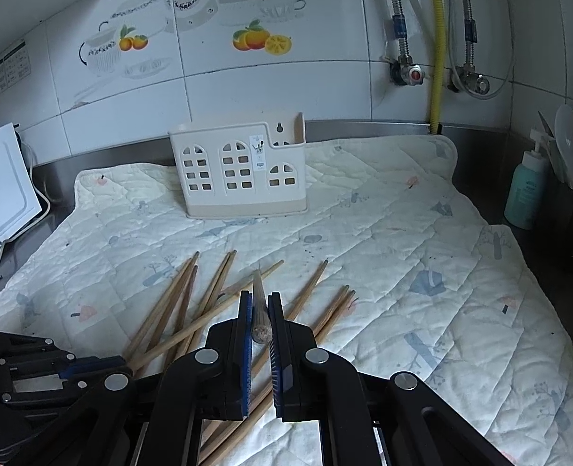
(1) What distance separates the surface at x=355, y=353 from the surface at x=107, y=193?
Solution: Around 0.56 meters.
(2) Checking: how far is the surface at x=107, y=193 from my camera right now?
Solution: Around 0.52 meters.
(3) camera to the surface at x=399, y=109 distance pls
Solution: Around 0.47 meters.
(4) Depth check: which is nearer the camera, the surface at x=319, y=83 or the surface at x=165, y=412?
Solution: The surface at x=165, y=412.
